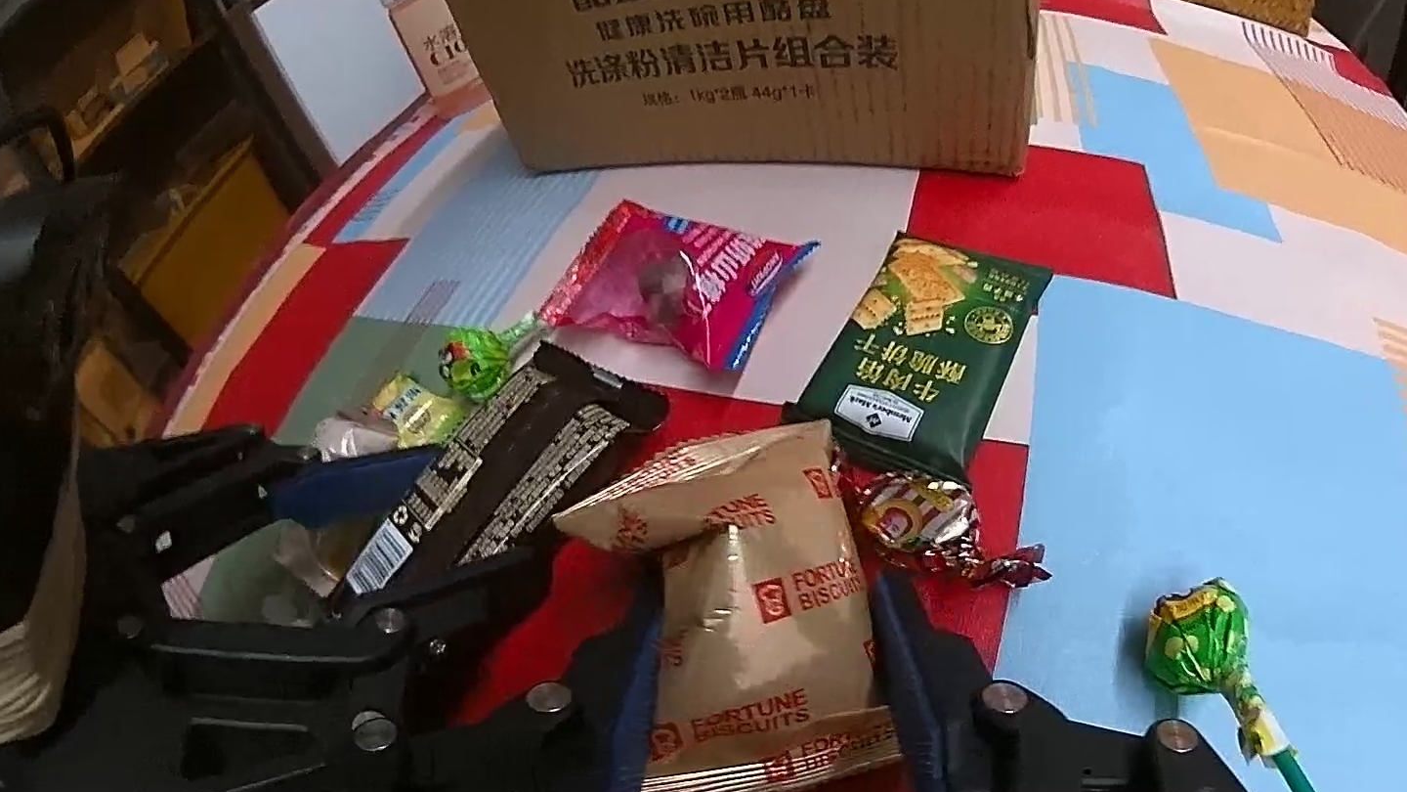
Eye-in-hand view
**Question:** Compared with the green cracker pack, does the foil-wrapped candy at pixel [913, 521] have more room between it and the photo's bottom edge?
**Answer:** no

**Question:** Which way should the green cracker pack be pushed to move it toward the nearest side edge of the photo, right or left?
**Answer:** right

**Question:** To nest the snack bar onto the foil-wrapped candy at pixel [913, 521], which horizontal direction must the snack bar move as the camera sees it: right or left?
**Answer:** right

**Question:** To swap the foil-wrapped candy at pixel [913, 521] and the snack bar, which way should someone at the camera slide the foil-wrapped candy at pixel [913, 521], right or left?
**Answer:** left

